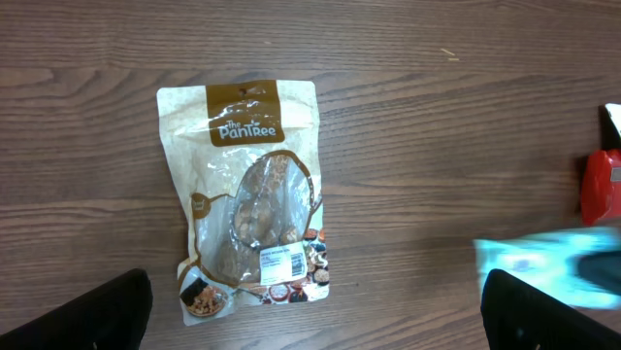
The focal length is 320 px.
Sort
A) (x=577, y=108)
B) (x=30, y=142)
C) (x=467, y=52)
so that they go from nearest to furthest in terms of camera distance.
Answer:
(x=30, y=142)
(x=467, y=52)
(x=577, y=108)

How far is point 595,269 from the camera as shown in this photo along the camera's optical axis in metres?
0.262

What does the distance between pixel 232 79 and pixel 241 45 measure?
0.117 ft

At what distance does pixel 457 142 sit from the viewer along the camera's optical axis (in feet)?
1.222

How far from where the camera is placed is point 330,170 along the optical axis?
0.344 metres

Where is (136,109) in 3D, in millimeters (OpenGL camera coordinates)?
(-170, 64, -303)

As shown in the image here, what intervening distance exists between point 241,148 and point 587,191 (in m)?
0.434

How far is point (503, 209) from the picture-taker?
1.276ft

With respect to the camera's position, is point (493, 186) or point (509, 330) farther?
point (493, 186)

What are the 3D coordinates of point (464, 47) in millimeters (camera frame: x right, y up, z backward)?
(180, 152, -369)

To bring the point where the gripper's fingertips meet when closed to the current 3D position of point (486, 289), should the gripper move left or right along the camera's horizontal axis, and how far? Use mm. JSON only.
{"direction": "right", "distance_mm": 51}

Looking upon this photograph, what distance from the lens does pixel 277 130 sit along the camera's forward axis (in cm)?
30.8

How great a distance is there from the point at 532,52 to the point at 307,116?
0.984 ft

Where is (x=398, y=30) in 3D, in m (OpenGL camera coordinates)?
(0.097, 0.163, -0.352)

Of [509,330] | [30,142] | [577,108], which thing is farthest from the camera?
[577,108]

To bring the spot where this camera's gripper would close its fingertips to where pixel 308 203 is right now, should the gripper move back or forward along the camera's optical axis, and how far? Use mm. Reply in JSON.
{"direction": "forward", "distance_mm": 228}

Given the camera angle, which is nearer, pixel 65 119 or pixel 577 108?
pixel 65 119

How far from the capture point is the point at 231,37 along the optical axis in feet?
1.042

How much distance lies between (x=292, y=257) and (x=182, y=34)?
0.805 ft

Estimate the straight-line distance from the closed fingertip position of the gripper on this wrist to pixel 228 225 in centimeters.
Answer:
21.6

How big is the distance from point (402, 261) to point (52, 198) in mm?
364

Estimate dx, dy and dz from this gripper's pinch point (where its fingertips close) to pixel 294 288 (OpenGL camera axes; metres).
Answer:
(-0.017, -0.081, -0.226)

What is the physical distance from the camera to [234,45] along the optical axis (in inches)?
12.53

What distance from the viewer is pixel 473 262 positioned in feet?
1.259

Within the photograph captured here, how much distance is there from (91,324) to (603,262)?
0.350 metres

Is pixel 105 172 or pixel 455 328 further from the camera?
pixel 455 328

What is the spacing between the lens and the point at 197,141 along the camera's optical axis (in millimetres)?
283
